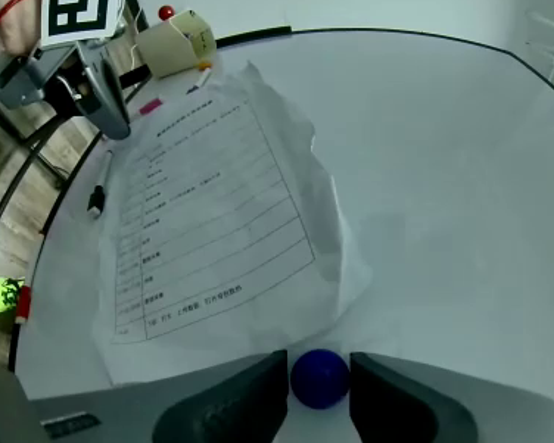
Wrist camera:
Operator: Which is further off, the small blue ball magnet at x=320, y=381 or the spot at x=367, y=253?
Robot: The spot at x=367, y=253
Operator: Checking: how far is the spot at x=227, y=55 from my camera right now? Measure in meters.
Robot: Approximately 0.404 m
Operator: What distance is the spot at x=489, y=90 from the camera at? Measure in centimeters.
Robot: Approximately 20.9 cm
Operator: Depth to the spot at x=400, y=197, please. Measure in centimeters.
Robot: Approximately 14.1 cm
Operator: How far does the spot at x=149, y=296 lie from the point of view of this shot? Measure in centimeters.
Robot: Approximately 14.3 cm
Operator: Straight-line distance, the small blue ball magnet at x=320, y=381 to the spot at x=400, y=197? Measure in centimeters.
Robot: Approximately 12.7 cm
